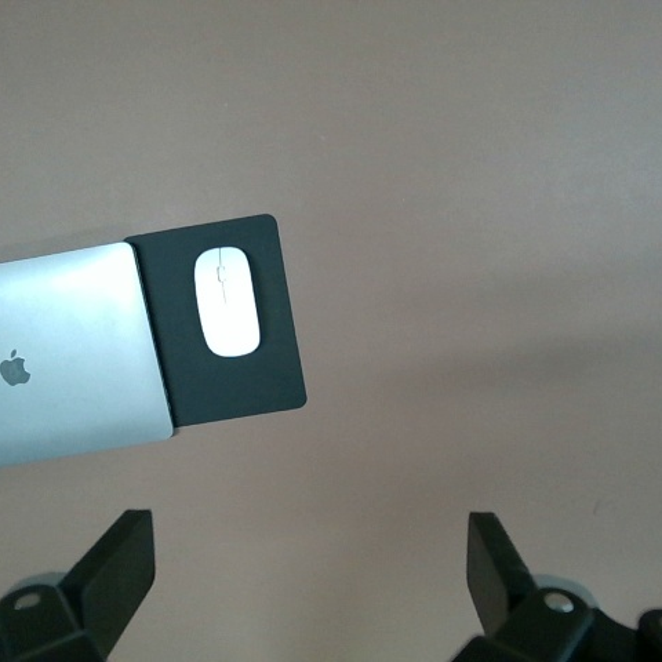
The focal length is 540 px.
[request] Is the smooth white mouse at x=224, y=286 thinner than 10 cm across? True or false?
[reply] true
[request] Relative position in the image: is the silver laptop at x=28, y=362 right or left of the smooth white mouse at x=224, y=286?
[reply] left
